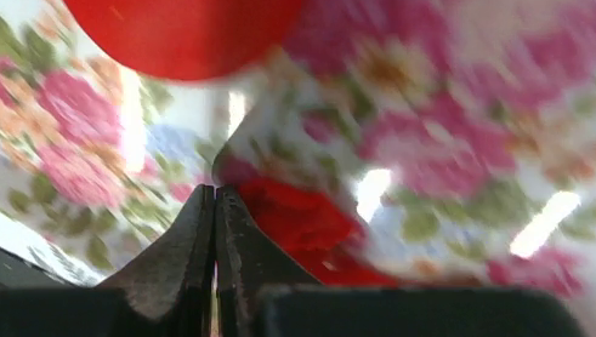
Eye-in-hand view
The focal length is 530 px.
How far is the surface at (346, 70) from me, looking through this camera? No need to be exact. -> approximately 110 millimetres
So is the surface at (279, 200) further from the camera than 72 millimetres, would you say? True or false? -> true
What depth would a depth sensor at the camera report for the surface at (175, 263)? No need to be exact. -> approximately 88 millimetres
What's the camera's distance to the surface at (9, 45)? No need to be exact. -> approximately 139 millimetres
